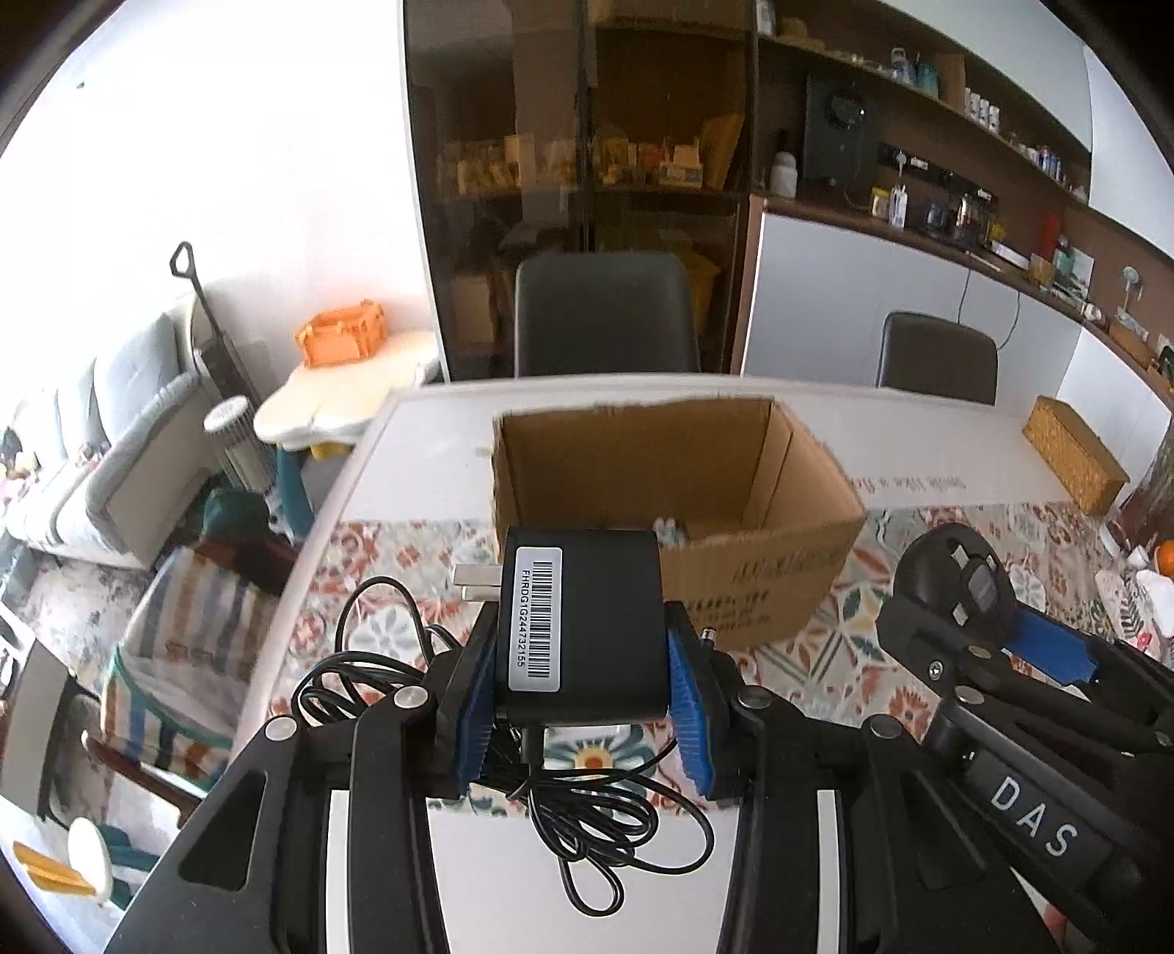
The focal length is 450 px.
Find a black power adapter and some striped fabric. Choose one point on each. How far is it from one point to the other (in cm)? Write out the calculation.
Black power adapter: at (580, 610), depth ≈ 10.6 cm
Striped fabric: at (210, 664), depth ≈ 33.8 cm
Gap across the image ≈ 42.9 cm
Depth gap = 33.8 − 10.6 = 23.2 cm
Distance = √(gap across the image² + depth gap²) = √(42.9² + 23.2²) = 48.8 cm
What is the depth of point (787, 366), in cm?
111.3
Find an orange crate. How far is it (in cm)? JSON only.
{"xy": [340, 336], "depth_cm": 127.3}
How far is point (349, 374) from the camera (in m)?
1.280
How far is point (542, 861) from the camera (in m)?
0.234
